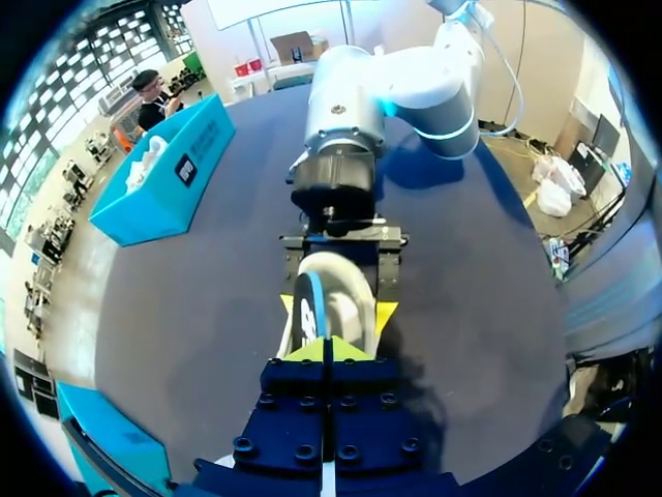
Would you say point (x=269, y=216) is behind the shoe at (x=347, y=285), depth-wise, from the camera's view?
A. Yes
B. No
A.
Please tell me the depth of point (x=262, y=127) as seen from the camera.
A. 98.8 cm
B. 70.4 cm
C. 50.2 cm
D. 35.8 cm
C.
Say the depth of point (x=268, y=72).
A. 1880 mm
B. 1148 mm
B.
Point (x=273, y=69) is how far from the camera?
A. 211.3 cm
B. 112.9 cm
B.
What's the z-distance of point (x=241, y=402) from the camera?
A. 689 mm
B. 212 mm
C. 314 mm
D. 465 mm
B.
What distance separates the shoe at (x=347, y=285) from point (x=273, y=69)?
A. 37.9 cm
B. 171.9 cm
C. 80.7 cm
B.
